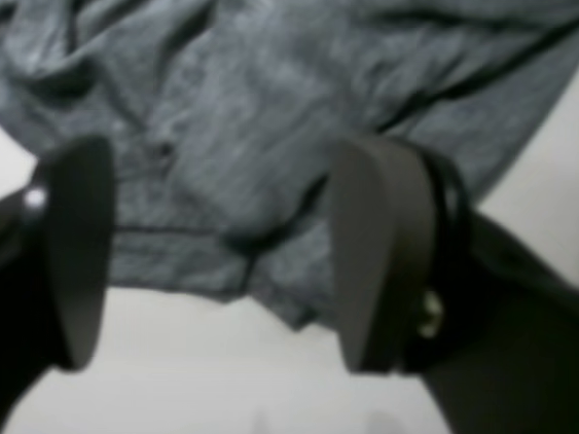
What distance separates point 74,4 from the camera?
262 mm

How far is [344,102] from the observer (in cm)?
26.3

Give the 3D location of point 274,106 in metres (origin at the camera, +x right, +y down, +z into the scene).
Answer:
(-0.008, -0.051, 0.257)

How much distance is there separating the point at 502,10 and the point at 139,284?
0.701ft

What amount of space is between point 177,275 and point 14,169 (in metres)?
0.092

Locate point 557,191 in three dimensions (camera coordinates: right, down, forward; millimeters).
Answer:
(125, -12, 278)

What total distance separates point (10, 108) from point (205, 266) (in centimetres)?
12.0

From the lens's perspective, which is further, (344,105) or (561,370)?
(344,105)

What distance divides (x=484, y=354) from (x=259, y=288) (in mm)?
182

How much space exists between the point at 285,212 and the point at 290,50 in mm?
74

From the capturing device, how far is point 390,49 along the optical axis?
26.8cm

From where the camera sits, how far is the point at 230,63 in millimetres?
260

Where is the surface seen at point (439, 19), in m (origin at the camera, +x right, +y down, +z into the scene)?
(0.070, -0.094, 0.273)

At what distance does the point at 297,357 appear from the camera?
0.259m

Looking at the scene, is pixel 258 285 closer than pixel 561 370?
No

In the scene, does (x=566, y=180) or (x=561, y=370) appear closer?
(x=561, y=370)

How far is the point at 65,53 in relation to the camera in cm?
25.6

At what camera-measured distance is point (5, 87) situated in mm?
253

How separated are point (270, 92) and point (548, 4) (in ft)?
0.464

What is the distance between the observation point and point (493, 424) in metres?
0.082

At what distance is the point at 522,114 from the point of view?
0.918ft
